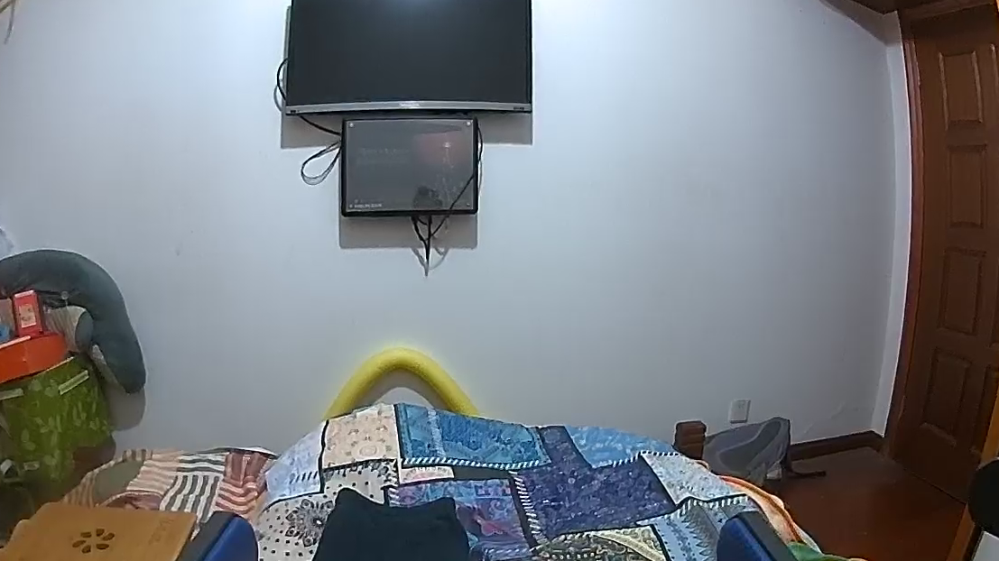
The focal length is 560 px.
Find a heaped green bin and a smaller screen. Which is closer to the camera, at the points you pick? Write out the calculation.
Heaped green bin: pixel (25, 419), depth ≈ 111.5 cm
Smaller screen: pixel (409, 167), depth ≈ 152.6 cm
Compare the depths: 111.5 < 152.6
Closer to the camera: heaped green bin
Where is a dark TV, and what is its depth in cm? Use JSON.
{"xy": [409, 45], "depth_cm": 143.7}
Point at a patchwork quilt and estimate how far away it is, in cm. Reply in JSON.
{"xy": [592, 501], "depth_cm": 81.6}
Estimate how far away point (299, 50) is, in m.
1.388
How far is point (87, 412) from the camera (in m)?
1.382
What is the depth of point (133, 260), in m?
1.503
